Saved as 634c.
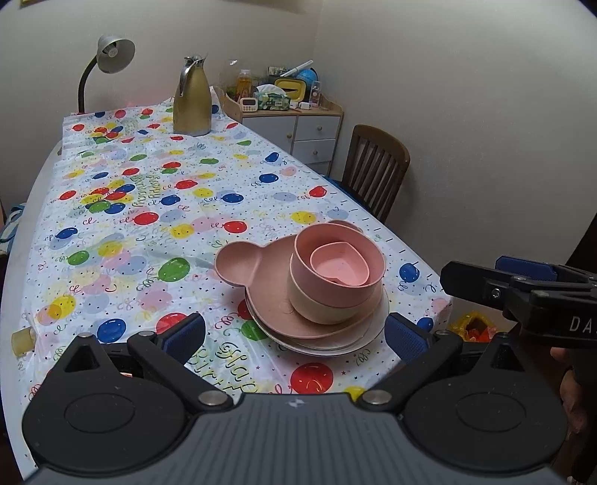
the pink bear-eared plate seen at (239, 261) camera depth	37.3 centimeters
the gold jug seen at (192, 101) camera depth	78.3 centimeters
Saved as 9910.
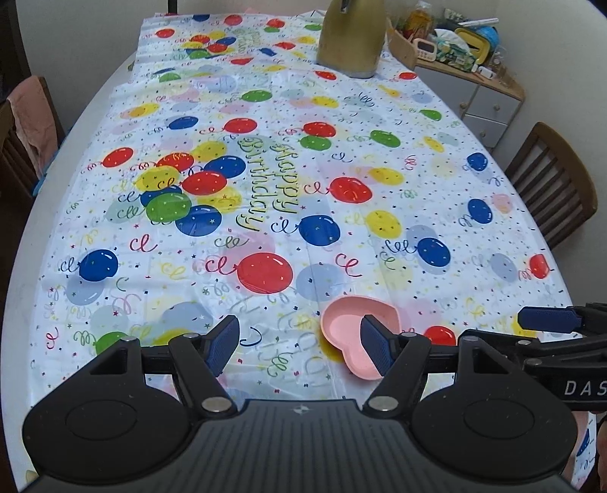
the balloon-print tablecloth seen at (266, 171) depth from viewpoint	33.6 centimeters
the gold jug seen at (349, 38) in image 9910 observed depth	44.8 centimeters
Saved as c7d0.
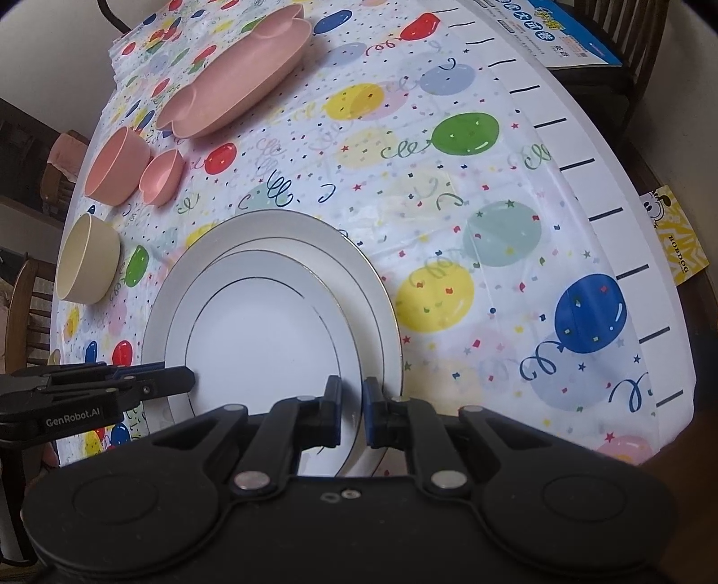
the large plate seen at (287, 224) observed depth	18.4 centimeters
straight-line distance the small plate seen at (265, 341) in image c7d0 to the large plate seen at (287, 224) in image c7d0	6.7 centimeters
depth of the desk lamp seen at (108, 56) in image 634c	60.3 centimeters
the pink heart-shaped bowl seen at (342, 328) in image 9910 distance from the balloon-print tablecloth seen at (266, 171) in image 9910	20.7 centimeters
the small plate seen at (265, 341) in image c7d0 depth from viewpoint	17.8 centimeters
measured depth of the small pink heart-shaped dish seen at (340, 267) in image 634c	36.2 centimeters
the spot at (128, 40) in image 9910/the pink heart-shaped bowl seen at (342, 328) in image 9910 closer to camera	the pink heart-shaped bowl seen at (342, 328) in image 9910
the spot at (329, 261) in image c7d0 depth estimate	17.1 centimeters
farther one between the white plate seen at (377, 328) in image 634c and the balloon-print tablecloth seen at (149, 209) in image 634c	the balloon-print tablecloth
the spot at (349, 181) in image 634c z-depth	145.2 centimeters
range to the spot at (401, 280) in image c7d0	19.5 centimeters
